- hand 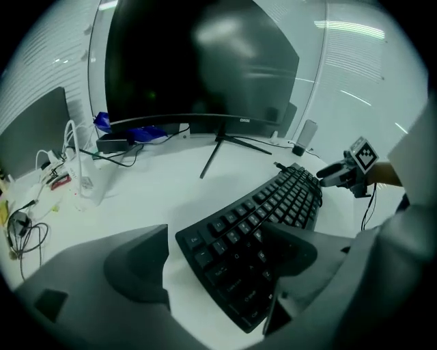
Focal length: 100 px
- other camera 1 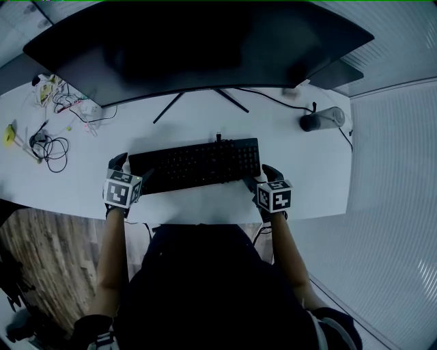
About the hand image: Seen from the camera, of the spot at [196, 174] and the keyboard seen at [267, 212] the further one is the spot at [196, 174].
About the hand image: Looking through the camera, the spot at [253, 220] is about twelve centimetres away.
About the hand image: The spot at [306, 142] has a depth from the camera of forty-four centimetres.
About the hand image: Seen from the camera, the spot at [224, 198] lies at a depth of twenty centimetres.
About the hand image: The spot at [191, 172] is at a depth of twenty-four centimetres.
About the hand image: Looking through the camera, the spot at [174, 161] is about twenty-six centimetres away.
